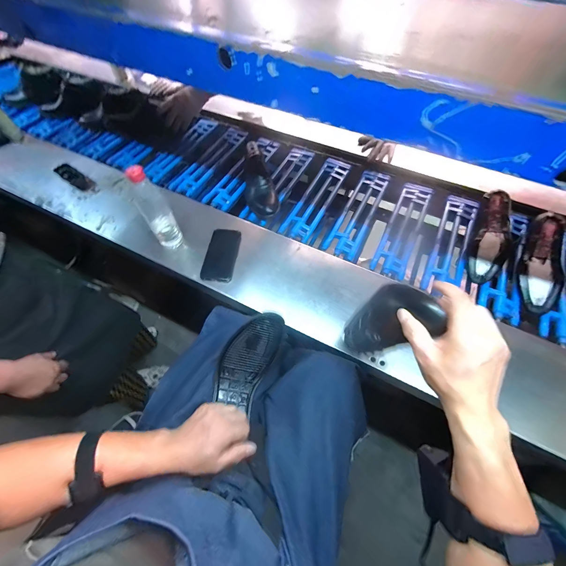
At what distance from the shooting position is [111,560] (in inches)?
8.96

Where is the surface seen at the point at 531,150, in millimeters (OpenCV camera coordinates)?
(309, -165, 330)

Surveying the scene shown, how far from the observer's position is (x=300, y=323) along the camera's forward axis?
640mm

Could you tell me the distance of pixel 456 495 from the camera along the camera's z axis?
0.265 m

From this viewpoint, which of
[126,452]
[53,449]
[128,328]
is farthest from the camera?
[128,328]

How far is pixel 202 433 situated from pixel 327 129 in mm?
1696

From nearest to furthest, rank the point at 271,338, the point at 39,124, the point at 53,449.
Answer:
the point at 53,449
the point at 271,338
the point at 39,124

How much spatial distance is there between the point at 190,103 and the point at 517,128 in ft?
3.572

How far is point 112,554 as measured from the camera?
0.232 meters

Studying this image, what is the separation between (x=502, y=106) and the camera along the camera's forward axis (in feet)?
1.016

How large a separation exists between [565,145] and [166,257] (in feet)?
2.642

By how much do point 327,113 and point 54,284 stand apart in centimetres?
74.0

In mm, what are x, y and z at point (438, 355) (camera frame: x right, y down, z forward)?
(165, 77, 280)

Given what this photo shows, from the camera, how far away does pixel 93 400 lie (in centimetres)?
96.8

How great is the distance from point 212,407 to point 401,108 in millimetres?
522

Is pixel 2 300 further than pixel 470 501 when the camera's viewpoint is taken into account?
Yes

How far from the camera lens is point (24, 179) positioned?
90.6cm

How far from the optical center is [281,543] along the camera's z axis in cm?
36.1

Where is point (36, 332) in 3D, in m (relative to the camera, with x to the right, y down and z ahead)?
(-0.577, 0.116, 0.620)

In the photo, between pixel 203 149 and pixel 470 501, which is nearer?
pixel 470 501

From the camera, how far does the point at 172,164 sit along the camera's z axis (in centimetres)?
102.2

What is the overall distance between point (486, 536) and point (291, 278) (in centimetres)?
52.5

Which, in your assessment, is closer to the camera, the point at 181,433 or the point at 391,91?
the point at 391,91
